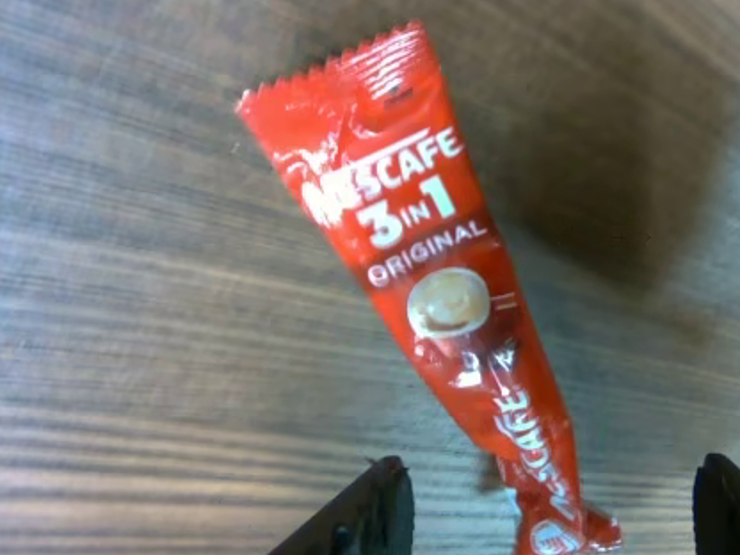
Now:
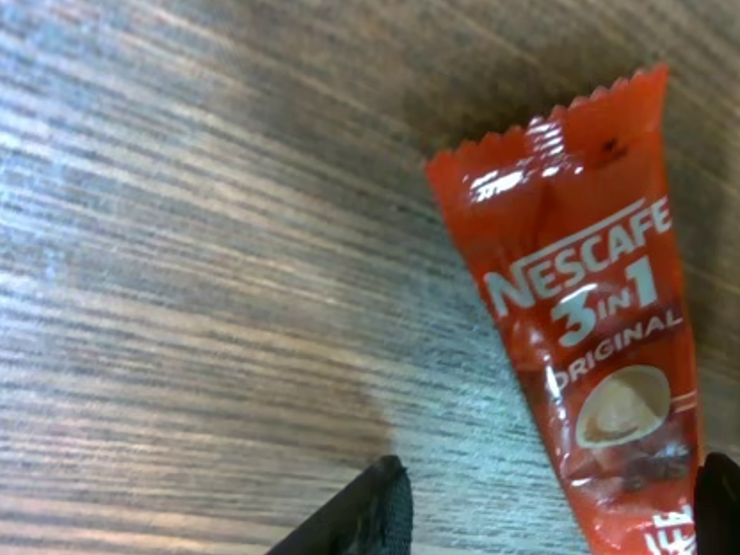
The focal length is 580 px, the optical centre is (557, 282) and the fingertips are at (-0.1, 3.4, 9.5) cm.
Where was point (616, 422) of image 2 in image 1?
[448, 315]
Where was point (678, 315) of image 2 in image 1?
[482, 226]
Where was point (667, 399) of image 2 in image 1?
[487, 298]
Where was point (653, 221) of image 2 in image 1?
[440, 147]
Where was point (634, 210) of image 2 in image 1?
[420, 138]
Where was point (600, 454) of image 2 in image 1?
[440, 343]
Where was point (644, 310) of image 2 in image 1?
[447, 220]
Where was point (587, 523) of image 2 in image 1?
[453, 406]
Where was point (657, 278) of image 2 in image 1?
[452, 194]
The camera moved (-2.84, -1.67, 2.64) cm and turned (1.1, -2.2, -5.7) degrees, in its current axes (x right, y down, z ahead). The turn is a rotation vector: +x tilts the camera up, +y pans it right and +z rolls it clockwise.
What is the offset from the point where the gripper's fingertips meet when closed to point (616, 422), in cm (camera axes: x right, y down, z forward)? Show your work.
Match in image 1: (448, 315)
Lens distortion: small
Without the rotation = (448, 315) rotated by (-1.1, 2.2, 5.7) degrees = (467, 316)
Parallax in x = 467 - 616 = -149 px
Pixels from centre = 467 - 557 = -90 px
Depth = (focal length * move right - pixels from centre * move ahead) / parallax = (580 * (-2.84) - (-90) * 2.64) / (-149) = (-1647.2 - (-237.6)) / (-149) = -1409.6 / (-149) = 9.5 cm
Right of the camera = (x - centre x) * depth / focal length = (616 - 557) * 9.5 / 580 = 1.0 cm
Down from the camera = (y - centre y) * depth / focal length = (422 - 282) * 9.5 / 580 = 2.3 cm
Offset = (right, down, depth) - fingertips = (1.0, 2.3, 9.5) - (-0.1, 3.4, 9.5) = (1.1, -1.1, 0.0) cm
Is that point where the fingertips would close? maybe
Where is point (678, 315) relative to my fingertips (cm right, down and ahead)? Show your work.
Match in image 1: (482, 226)
Lens distortion: small
Without the rotation = (482, 226) rotated by (-1.1, 2.2, 5.7) degrees = (510, 231)
Parallax in x = 510 - 678 = -168 px
Pixels from centre = 510 - 557 = -47 px
Depth = (focal length * move right - pixels from centre * move ahead) / parallax = (580 * (-2.84) - (-47) * 2.64) / (-168) = (-1647.2 - (-124.08)) / (-168) = -1523.12 / (-168) = 9.1 cm
Right of the camera = (x - centre x) * depth / focal length = (678 - 557) * 9.1 / 580 = 1.9 cm
Down from the camera = (y - centre y) * depth / focal length = (315 - 282) * 9.1 / 580 = 0.5 cm
Offset = (right, down, depth) - fingertips = (1.9, 0.5, 9.1) - (-0.1, 3.4, 9.5) = (2.0, -2.9, -0.4) cm
Is that point where the fingertips would close? no
